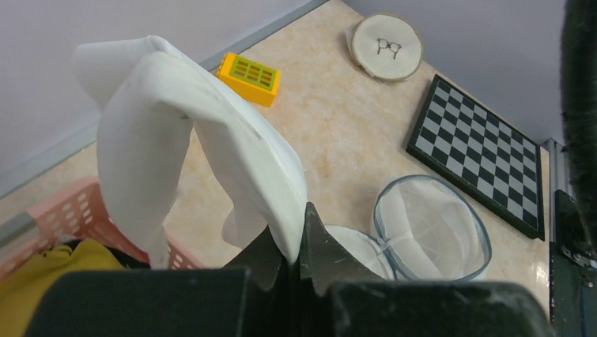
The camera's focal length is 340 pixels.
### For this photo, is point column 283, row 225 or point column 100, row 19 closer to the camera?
point column 283, row 225

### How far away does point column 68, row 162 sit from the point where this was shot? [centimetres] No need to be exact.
41 cm

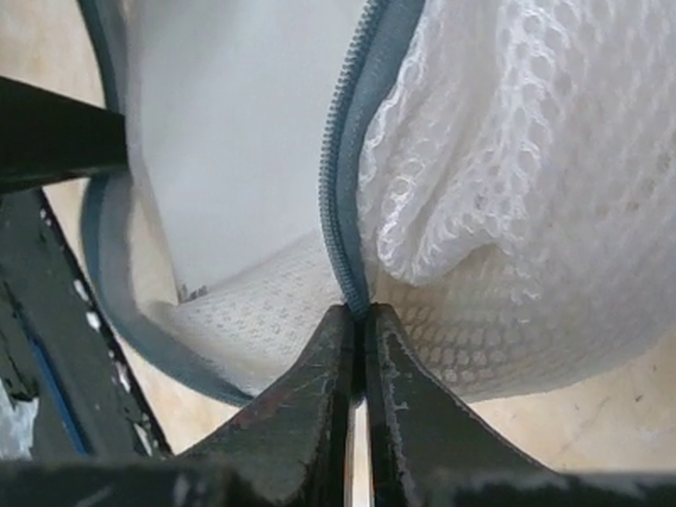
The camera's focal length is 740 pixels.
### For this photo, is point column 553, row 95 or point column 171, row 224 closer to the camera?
point column 553, row 95

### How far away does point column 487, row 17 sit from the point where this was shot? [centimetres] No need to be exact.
12 cm

